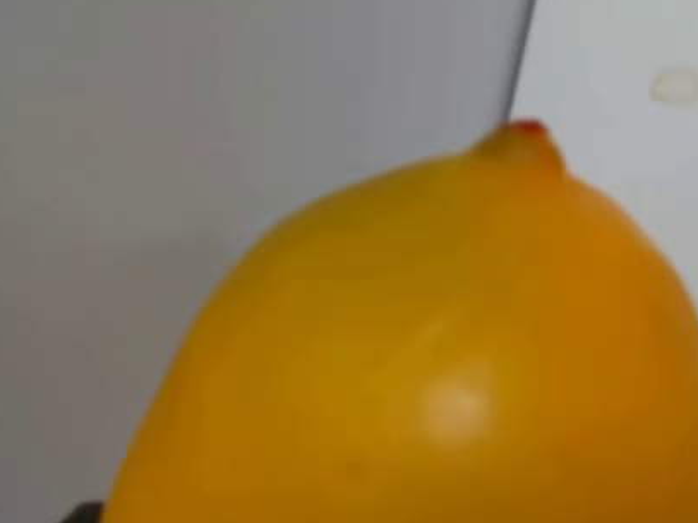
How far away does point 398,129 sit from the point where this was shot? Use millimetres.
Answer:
251 mm.
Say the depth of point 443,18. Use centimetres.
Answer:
24.7 cm.
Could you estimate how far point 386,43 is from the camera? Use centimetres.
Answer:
25.4 cm.
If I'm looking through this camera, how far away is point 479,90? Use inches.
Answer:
9.5 in.
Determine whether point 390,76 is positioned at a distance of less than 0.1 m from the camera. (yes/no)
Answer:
No.
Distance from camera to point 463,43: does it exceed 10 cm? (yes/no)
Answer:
Yes.
